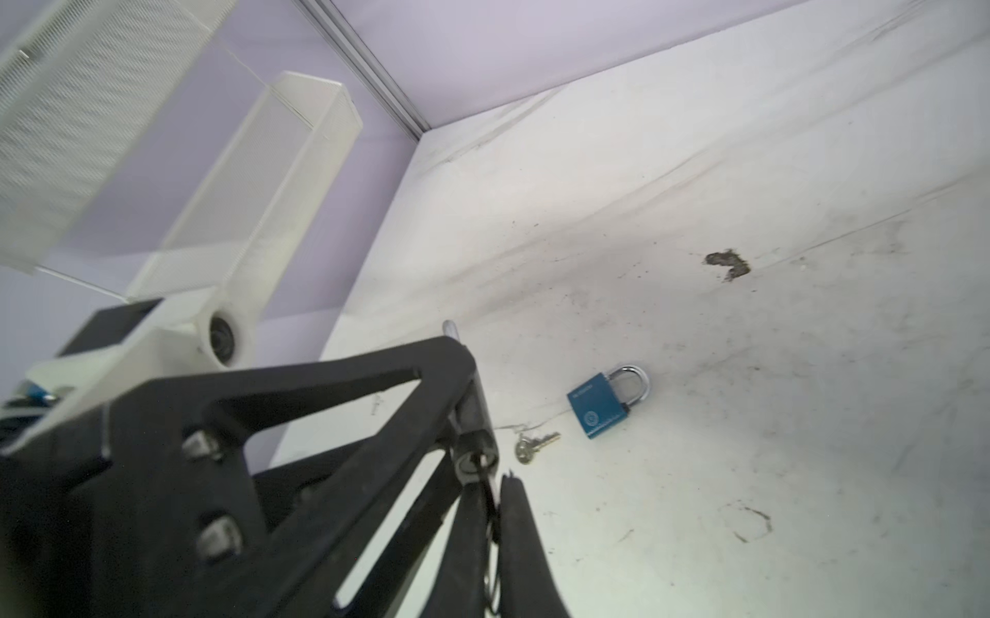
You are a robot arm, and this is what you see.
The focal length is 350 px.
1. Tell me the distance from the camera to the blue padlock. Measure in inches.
10.7
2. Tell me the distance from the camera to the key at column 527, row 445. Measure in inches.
11.9
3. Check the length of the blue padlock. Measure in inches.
2.4
